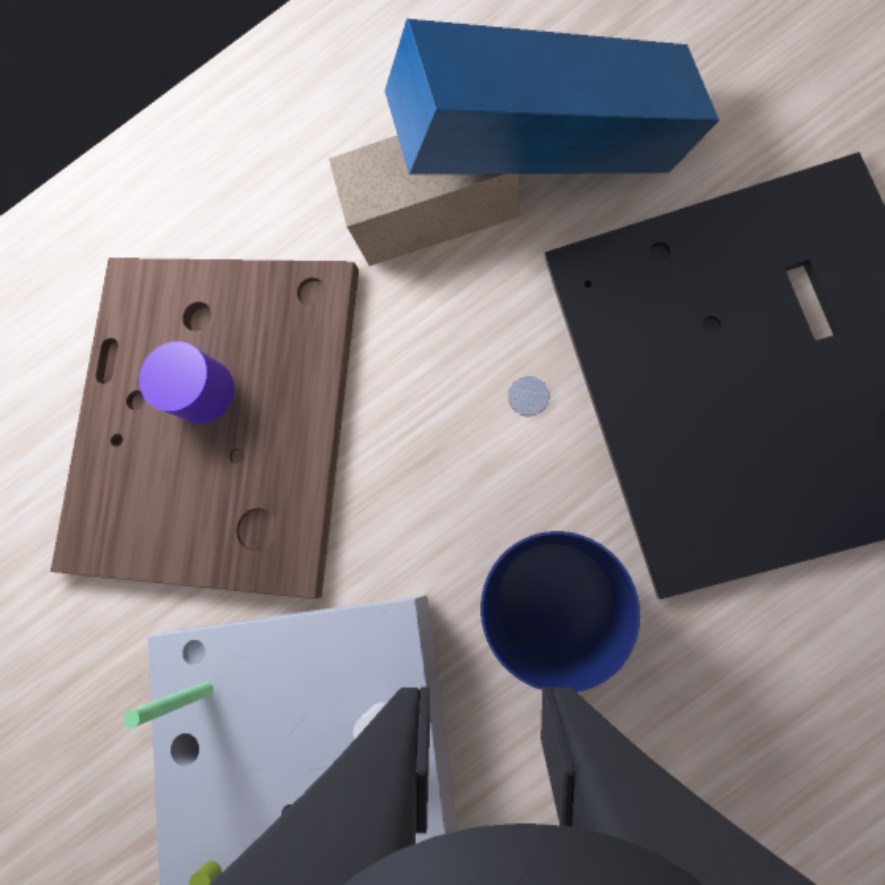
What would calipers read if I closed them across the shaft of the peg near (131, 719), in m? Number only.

0.007

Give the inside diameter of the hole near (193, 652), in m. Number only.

0.013

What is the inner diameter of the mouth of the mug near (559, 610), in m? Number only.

0.067

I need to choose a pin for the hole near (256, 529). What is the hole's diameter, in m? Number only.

0.025

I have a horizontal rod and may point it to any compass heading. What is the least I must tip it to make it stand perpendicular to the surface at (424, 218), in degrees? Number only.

0

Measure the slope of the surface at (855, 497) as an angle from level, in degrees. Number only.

0

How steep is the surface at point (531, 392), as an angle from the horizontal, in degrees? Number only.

0

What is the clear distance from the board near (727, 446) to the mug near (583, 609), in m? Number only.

0.021

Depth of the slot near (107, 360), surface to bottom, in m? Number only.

0.008

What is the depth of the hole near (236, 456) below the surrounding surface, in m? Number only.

0.003

